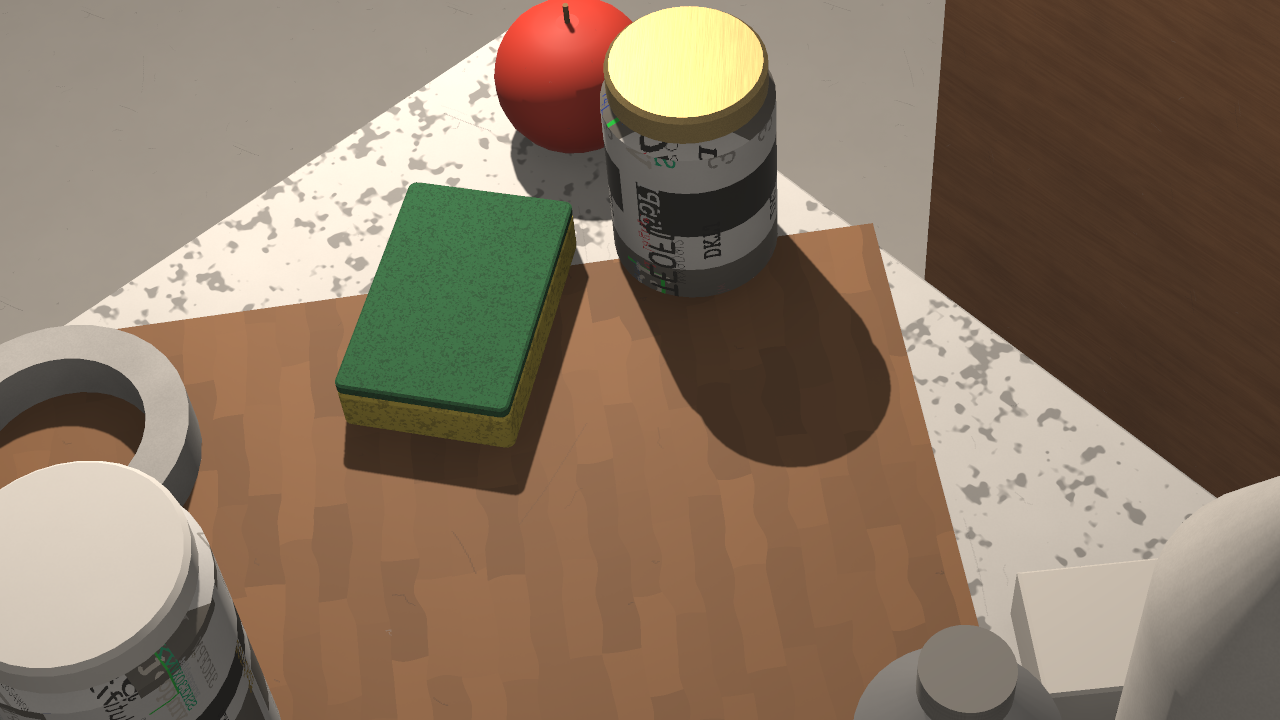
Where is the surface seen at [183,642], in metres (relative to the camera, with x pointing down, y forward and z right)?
(0.091, 0.687, -0.148)

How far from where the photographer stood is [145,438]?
86.5 cm

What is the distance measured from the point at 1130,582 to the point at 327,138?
1335 mm

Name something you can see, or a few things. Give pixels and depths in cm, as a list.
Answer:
- jar (691, 150): 84.6 cm

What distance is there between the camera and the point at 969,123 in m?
1.40

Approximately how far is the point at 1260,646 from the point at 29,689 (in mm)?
379

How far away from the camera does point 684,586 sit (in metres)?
0.84

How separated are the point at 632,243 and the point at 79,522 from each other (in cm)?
29.5

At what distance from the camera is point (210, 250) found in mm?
956

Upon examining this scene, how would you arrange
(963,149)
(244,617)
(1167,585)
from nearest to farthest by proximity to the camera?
1. (1167,585)
2. (244,617)
3. (963,149)

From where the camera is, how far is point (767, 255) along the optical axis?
921mm

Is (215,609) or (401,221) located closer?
(215,609)

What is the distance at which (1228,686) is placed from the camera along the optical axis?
527mm

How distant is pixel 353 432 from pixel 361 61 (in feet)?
4.00

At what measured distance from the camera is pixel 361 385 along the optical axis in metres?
0.87

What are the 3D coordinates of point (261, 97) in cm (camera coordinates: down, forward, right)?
(-25.2, 203.8, -36.3)

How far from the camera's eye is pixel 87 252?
193.2 cm

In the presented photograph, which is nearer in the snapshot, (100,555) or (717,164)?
(100,555)
